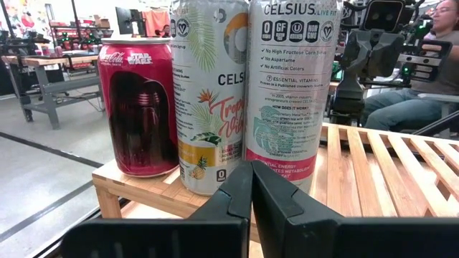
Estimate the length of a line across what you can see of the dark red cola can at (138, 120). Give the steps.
Physical size ≈ 11.6 cm
Opposite edges: (133, 41), (143, 176)
Apparent size = √((143 − 133)² + (176 − 41)²) = 135 px
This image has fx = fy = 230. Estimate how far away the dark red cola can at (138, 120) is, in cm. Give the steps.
Distance = focal length × physical size ÷ apparent size = 230 × 11.6 ÷ 135 = 19.8 cm
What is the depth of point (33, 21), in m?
3.51
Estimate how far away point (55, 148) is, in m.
2.43
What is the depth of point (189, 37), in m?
0.15
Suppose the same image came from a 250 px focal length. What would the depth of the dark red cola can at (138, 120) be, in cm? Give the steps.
Distance = focal length × physical size ÷ apparent size = 250 × 11.6 ÷ 135 = 21.5 cm
